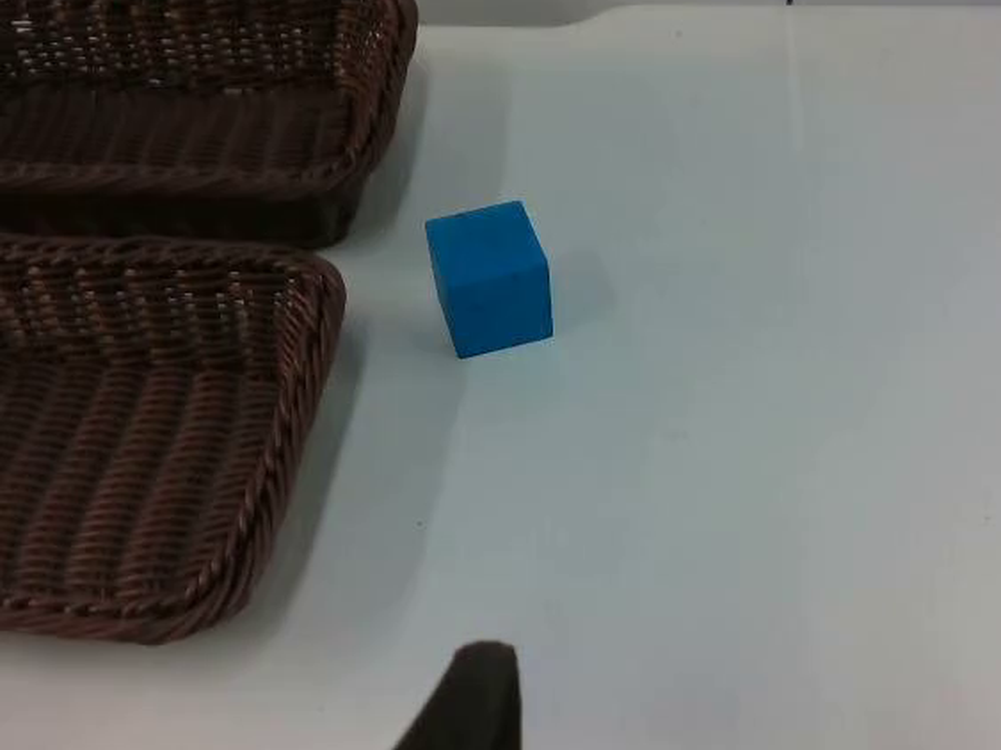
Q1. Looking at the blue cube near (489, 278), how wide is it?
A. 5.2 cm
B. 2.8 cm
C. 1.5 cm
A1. A. 5.2 cm

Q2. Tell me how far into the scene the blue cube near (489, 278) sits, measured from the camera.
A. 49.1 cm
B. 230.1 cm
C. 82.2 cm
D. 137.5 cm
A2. A. 49.1 cm

